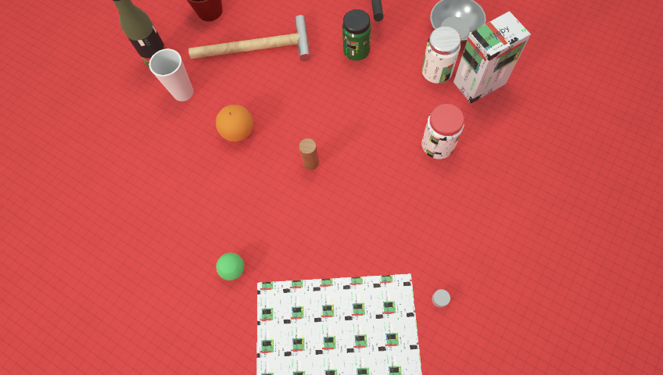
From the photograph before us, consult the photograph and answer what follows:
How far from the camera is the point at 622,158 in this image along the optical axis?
101.4 cm

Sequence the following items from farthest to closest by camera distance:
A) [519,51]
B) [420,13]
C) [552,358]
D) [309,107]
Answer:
[420,13]
[309,107]
[519,51]
[552,358]

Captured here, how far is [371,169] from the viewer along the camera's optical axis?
103.2cm

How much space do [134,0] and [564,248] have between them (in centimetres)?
113.7

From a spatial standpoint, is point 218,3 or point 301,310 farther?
point 218,3

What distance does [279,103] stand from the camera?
1.100 meters

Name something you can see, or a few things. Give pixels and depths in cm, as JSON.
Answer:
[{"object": "cylinder", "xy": [309, 154], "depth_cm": 96.3}, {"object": "cup", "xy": [173, 80], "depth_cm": 102.6}, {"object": "jar", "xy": [441, 55], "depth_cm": 100.6}, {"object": "box", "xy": [490, 56], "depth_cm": 91.9}]

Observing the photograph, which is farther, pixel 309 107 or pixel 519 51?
pixel 309 107

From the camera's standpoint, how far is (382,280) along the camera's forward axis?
947mm

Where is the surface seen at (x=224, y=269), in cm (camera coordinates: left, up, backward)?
(19.8, -15.3, -91.9)

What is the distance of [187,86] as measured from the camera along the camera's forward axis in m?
1.077

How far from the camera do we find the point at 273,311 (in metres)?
0.936

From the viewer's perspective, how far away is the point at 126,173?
1056 mm

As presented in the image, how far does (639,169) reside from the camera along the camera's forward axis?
100.4cm

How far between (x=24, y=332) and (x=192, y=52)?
671 millimetres

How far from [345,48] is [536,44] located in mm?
435

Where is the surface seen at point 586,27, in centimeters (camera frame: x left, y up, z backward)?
(-58.6, 36.7, -113.4)

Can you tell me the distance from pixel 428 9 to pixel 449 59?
8.92 inches
